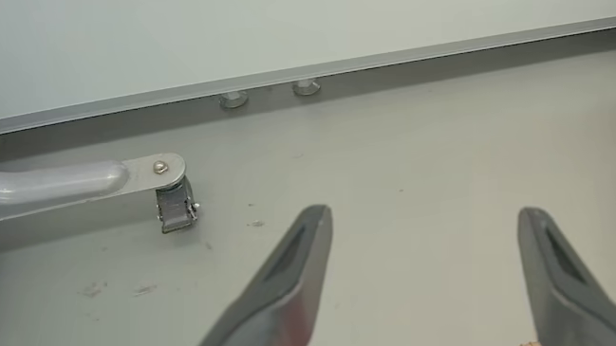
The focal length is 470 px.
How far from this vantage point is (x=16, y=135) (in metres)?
0.695

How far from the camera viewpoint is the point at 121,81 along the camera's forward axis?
585 millimetres

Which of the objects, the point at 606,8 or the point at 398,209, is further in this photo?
the point at 606,8

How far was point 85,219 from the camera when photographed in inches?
23.22

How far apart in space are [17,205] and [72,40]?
0.175m

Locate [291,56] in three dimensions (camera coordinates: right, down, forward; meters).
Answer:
(-0.016, -0.142, 0.592)

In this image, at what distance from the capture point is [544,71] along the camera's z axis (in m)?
0.671

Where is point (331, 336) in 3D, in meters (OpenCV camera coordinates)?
(0.024, 0.163, 0.457)

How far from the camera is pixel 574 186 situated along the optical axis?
20.77 inches

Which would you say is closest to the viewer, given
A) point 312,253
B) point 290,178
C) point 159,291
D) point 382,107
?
point 312,253

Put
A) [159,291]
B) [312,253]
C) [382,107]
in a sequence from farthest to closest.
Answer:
[382,107]
[159,291]
[312,253]

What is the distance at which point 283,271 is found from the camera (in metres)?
0.091

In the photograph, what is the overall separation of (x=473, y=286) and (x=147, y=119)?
48.5 cm

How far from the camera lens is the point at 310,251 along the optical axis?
95 millimetres

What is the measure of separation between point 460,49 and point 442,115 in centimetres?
9.3

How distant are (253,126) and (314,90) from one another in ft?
0.337

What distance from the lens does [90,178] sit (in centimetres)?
51.2

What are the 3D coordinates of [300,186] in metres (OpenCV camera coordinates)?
(-0.007, 0.017, 0.583)

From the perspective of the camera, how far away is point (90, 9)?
0.516 meters

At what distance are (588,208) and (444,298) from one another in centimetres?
21.9

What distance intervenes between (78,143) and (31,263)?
0.574ft

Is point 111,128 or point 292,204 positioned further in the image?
point 111,128

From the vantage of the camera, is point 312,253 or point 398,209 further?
point 398,209
